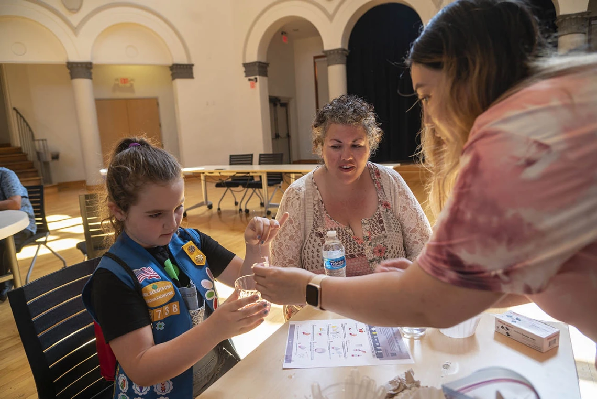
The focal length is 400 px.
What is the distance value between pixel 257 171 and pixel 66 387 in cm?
502

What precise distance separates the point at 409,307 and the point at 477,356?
0.51 m

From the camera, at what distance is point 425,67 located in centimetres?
80

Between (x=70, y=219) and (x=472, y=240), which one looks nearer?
(x=472, y=240)

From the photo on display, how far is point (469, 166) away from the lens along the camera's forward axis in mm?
622

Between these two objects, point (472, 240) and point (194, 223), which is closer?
point (472, 240)

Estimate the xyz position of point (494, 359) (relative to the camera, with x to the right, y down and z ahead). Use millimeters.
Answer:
(515, 419, 1047)

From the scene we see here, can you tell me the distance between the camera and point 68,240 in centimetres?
570

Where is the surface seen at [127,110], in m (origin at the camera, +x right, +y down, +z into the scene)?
(-5.08, -2.64, 11.84)

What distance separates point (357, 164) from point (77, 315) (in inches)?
53.0

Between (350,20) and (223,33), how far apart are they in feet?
11.8

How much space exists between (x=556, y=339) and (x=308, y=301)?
71 centimetres

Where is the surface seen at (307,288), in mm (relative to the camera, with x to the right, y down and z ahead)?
(21, 200, 896)

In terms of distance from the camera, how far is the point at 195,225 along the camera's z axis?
244 inches

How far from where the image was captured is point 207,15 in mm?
10695

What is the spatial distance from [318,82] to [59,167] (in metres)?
8.27

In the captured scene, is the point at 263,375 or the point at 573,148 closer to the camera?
the point at 573,148

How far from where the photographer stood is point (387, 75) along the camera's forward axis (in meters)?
10.7

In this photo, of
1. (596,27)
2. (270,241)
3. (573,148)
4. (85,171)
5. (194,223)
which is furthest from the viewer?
(85,171)

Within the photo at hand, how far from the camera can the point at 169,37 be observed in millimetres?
10438

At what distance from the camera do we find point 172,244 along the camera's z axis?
1387 millimetres

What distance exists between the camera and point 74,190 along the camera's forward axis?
11.1 meters

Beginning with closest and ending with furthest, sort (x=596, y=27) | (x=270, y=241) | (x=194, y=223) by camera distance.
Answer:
(x=596, y=27) → (x=270, y=241) → (x=194, y=223)
